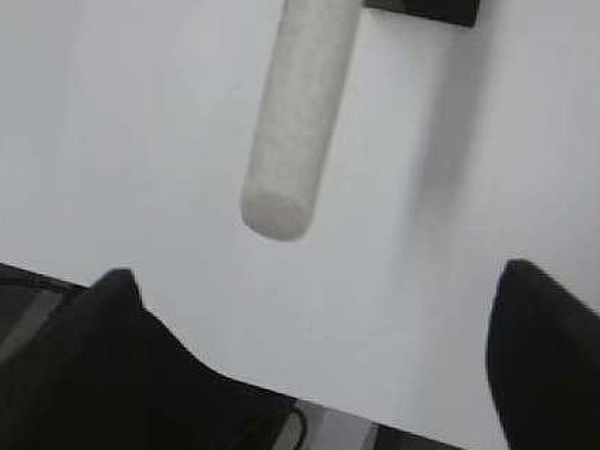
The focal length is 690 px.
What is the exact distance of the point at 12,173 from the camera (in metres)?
0.350

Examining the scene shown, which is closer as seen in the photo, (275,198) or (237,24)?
(275,198)

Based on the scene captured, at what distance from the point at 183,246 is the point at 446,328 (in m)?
0.130

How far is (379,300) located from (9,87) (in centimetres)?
20.6

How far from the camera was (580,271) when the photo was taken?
0.303 m

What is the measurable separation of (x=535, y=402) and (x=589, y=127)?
8.59 inches

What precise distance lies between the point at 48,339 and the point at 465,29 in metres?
0.245

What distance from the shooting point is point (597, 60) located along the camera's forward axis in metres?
0.284

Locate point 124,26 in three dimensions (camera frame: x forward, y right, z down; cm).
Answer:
(32.4, -8.2, -9.3)

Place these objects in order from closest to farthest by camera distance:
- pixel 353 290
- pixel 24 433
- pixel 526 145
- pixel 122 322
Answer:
pixel 24 433
pixel 122 322
pixel 526 145
pixel 353 290

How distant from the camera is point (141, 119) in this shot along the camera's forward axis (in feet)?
1.086

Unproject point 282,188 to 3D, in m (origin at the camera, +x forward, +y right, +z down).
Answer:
(0.170, -0.004, -0.009)

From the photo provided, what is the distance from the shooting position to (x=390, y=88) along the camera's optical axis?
0.999ft

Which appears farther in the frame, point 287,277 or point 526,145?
point 287,277

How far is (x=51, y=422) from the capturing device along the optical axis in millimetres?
85

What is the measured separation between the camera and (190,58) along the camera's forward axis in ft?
1.051

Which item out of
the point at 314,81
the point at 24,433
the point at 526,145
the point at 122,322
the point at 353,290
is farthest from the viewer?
the point at 353,290

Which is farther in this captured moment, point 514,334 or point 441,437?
point 441,437

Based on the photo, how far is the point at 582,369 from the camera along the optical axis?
8.7 cm

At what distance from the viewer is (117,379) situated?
107 millimetres

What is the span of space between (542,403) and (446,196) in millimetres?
214

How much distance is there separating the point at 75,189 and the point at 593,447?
301 mm

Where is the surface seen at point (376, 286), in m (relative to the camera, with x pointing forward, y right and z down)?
(0.323, 0.035, 0.028)
